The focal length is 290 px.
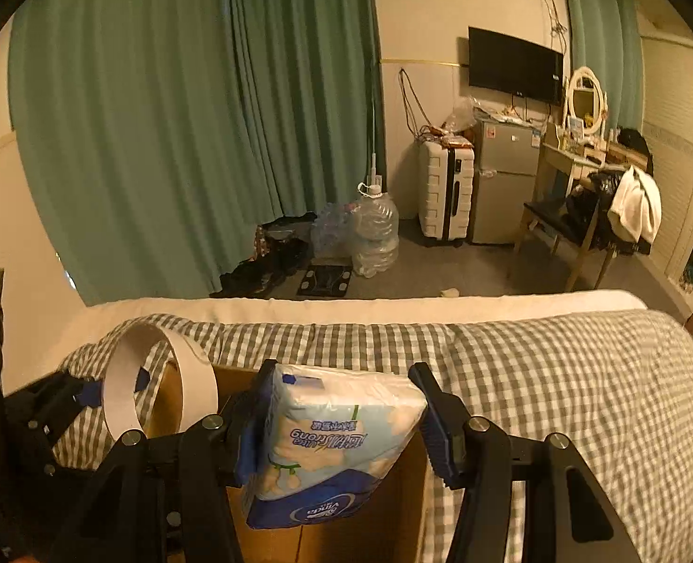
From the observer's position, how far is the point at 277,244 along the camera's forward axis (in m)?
1.785

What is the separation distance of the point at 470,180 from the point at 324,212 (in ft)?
3.236

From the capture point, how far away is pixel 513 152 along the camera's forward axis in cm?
136.0

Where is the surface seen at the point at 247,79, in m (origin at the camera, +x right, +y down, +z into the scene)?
(-0.616, -1.273, 1.415)

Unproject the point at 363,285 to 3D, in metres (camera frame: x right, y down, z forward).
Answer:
(0.090, 0.019, 1.540)

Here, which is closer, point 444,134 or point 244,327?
point 244,327

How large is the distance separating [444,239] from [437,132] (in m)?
0.686

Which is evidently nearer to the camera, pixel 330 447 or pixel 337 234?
pixel 330 447

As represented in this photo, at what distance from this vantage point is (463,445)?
0.068 m

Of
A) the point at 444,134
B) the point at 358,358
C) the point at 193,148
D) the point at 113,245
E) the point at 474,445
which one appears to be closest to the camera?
the point at 474,445

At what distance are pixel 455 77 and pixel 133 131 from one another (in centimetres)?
182.3

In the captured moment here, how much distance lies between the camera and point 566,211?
1.197 m

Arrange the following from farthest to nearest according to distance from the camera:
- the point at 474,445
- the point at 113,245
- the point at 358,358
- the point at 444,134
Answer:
the point at 444,134 > the point at 113,245 > the point at 358,358 > the point at 474,445

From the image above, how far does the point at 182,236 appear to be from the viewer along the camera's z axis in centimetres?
117.0

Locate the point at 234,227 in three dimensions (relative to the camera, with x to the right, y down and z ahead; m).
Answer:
(-0.664, -0.325, 1.611)

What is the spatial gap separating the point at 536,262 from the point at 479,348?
1.672m

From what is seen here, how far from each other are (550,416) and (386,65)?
1.974 meters

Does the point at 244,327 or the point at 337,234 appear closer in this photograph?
the point at 244,327

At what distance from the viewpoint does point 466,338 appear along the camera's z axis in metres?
0.339

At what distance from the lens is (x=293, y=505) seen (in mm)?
81

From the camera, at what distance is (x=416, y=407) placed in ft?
0.281

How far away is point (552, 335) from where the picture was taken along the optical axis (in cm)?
30.9

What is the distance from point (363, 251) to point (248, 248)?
712mm
